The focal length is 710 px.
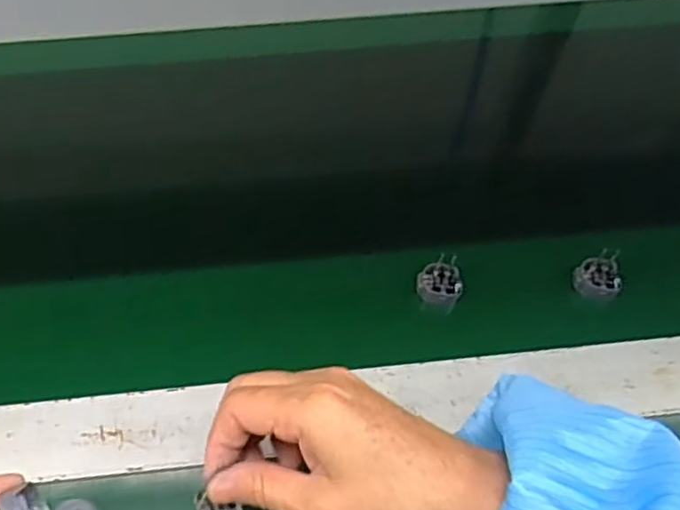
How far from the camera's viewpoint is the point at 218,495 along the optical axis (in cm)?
31.8

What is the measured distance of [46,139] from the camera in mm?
936

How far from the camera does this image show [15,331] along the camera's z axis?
3.030ft

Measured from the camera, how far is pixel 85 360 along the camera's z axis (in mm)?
964

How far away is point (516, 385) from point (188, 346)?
711 mm

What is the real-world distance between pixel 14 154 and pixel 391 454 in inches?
32.56

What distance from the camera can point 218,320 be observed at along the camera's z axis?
3.242ft

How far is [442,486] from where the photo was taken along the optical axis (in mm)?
288

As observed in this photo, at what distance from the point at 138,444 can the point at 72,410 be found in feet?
0.149

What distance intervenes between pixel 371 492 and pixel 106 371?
77.1cm

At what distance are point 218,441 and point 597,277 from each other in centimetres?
29.5

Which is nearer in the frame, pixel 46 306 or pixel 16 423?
pixel 16 423

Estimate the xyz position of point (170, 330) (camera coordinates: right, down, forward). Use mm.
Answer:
(-244, 109, 990)

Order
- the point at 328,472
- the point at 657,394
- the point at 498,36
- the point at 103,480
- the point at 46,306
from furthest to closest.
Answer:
the point at 46,306, the point at 498,36, the point at 657,394, the point at 103,480, the point at 328,472

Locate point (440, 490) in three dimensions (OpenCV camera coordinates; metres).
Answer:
(0.040, 0.095, 0.287)

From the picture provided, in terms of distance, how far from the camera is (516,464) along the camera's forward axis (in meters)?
0.286

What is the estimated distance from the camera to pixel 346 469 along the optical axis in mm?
292

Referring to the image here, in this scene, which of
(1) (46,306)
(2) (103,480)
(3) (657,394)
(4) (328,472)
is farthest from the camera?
(1) (46,306)

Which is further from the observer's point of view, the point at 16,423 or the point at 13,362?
the point at 13,362

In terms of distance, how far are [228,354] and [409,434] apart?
0.730m

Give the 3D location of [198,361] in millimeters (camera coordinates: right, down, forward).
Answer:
(-204, 153, 997)

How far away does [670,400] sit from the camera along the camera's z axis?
0.449 m

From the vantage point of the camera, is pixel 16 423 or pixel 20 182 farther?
pixel 20 182
